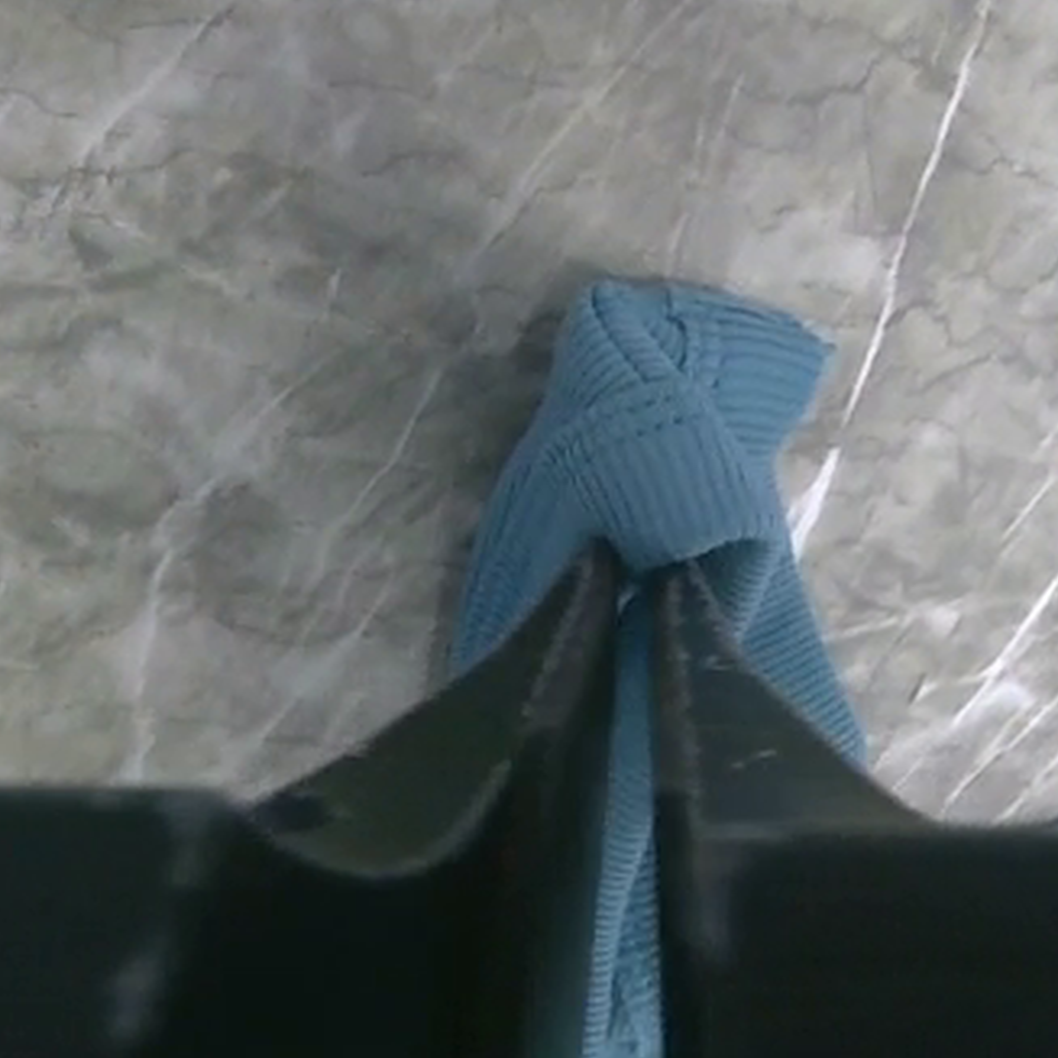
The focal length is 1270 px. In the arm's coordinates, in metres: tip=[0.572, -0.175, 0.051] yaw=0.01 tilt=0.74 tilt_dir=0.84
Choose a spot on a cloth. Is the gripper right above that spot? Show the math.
Cloth: pixel (674, 399)
Spot straight below the gripper: (527, 496)
Offset right in the picture ≈ 0.009 m
Offset up in the picture ≈ 0.020 m
Picture right, in the arm's axes = (cos(yaw), sin(yaw)) = (cos(0.01), sin(0.01)) = (1.000, 0.010)
Picture up, in the arm's axes = (-sin(yaw), cos(yaw)) = (-0.010, 1.000)
Move = offset right × picture right + offset up × picture up = 0.009 × (1.000, 0.010) + 0.020 × (-0.010, 1.000) = (0.009, 0.020) m
Goal = tip + move = (0.572, -0.175) + (0.009, 0.020) = (0.581, -0.155) m
Length of the move = √(0.009² + 0.020²) = 0.022 m
Lined up (within 0.02 m)? 0.022 ≥ 0.02, so no
